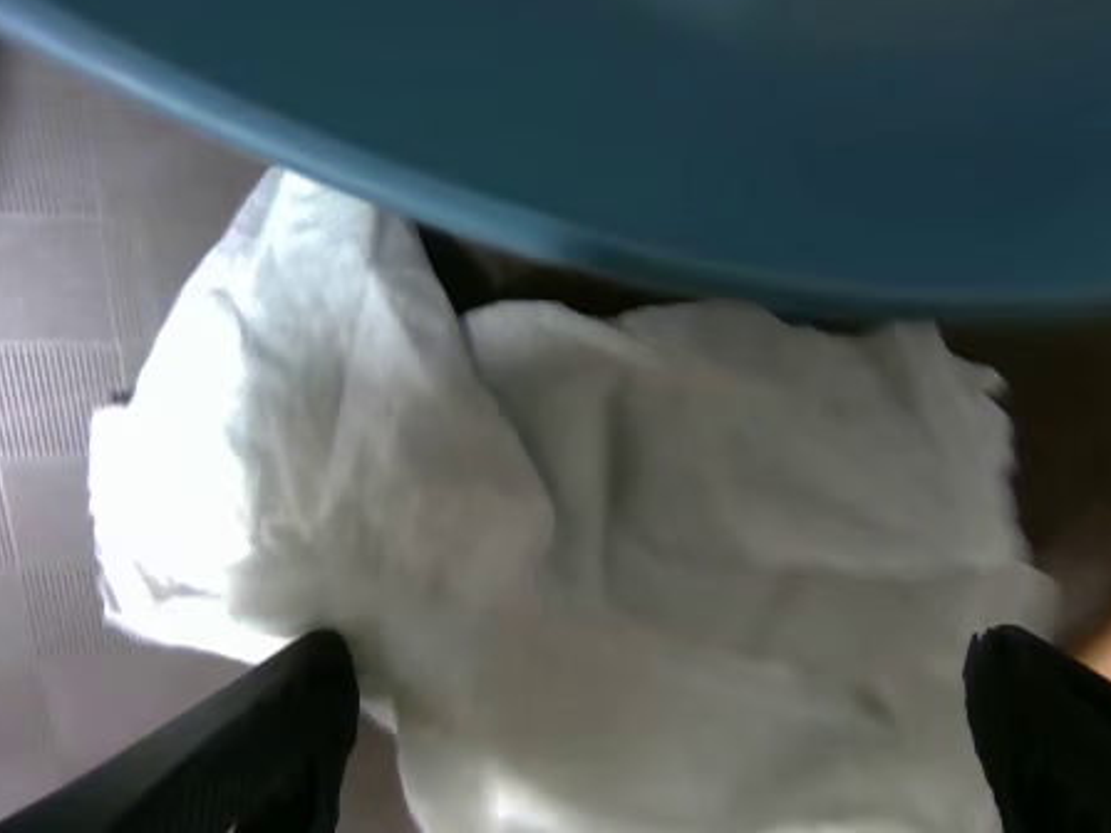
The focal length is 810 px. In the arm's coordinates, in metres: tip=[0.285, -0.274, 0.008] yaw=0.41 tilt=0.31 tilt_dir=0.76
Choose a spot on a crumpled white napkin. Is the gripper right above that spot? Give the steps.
Crumpled white napkin: at (608, 514)
Where the gripper would land: (653, 668)
Gap right in the image ≈ -0.004 m
Gap up in the image ≈ 0.019 m
Image right, in the arm's axes = (cos(yaw), sin(yaw)) = (cos(0.41), sin(0.41)) = (0.917, 0.399)
Image up, in the arm's axes = (-sin(yaw), cos(yaw)) = (-0.399, 0.917)
Move = gap right · image right + gap up · image up = -0.004 · (0.917, 0.399) + 0.019 · (-0.399, 0.917) = (-0.011, 0.016) m
Target = tip + move = (0.285, -0.274) + (-0.011, 0.016) = (0.274, -0.258) m
Length of the move = √((-0.011)² + 0.016²) = 0.019 m
Lined up (within 0.02 m)? 0.019 < 0.02, so yes
